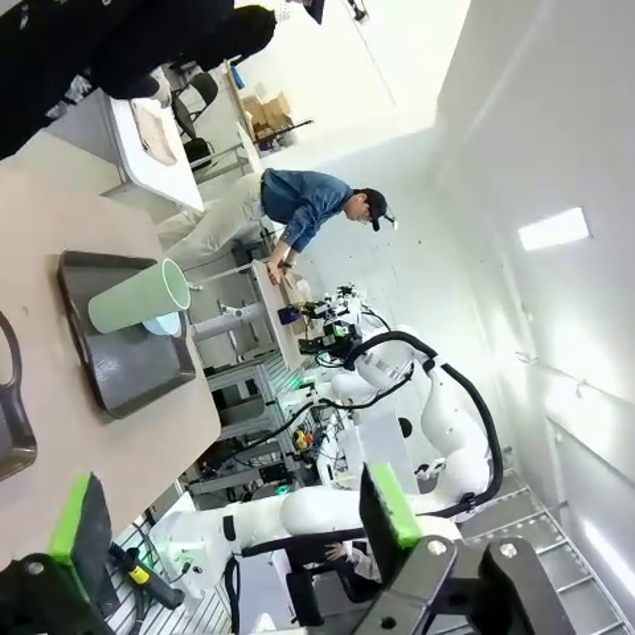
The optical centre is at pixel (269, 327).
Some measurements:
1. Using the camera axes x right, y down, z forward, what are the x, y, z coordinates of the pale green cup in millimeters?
(-182, -52, 727)
